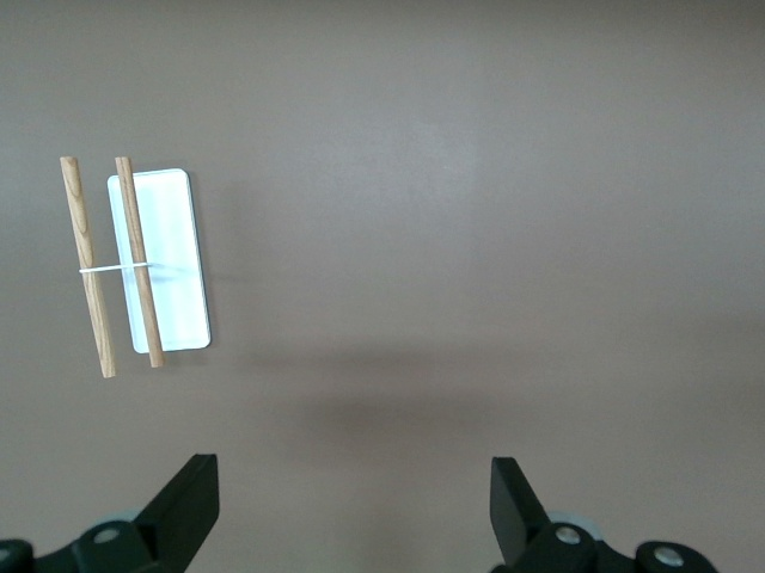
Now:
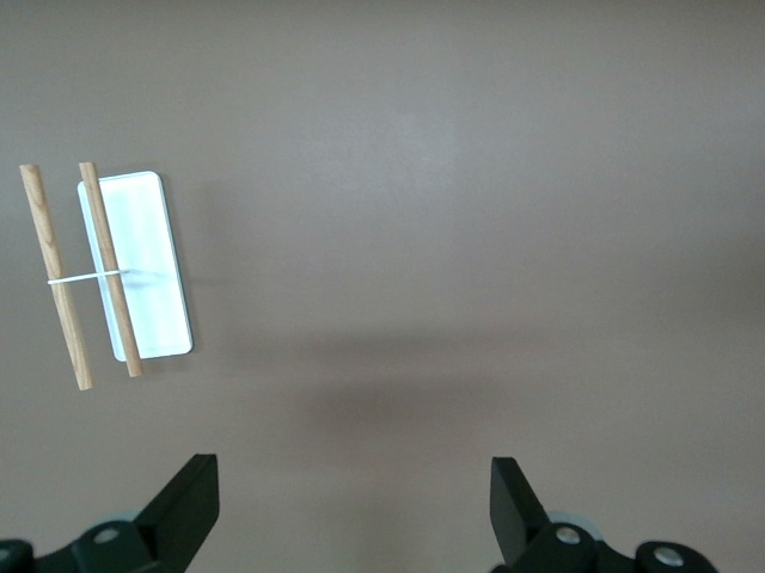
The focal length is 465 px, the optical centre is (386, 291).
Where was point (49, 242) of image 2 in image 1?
[83, 232]
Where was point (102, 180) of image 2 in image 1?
[134, 175]
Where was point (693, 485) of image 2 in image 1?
[698, 498]
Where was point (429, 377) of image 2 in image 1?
[441, 381]
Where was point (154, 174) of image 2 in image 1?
[183, 172]
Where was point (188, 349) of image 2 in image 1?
[206, 343]
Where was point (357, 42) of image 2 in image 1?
[386, 53]
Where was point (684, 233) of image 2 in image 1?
[695, 249]
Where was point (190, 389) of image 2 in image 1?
[206, 383]
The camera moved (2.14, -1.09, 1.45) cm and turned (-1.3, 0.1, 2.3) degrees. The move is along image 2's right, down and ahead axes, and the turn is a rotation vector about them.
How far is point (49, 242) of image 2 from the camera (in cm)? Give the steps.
In image 1: (83, 232)
Lens distortion: small
With the camera's turn undone = (83, 232) rotated by (1.3, -0.1, -2.3) degrees = (79, 233)
Parallax in x = 79 − 49 = 30 px
Pixels from centre = 79 − 386 = -307 px
Depth = (focal length × move right − pixels from centre × move ahead) ÷ parallax = (465 × 2.14 − (-307) × 1.45) ÷ 30 = (995.1 − (-445.15)) ÷ 30 = 1440.25 ÷ 30 = 48.0 cm
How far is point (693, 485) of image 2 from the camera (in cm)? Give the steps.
In image 1: (698, 498)
Lens distortion: small
With the camera's turn undone = (698, 498) rotated by (1.3, -0.1, -2.3) degrees = (702, 473)
Parallax in y = 473 − 485 = -12 px
Pixels from centre = 473 − 291 = 182 px
Depth = (focal length × move down − pixels from centre × move ahead) ÷ parallax = (465 × (-1.09) − 182 × 1.45) ÷ (-12) = (-506.85 − 263.9) ÷ (-12) = -770.75 ÷ (-12) = 64.2 cm
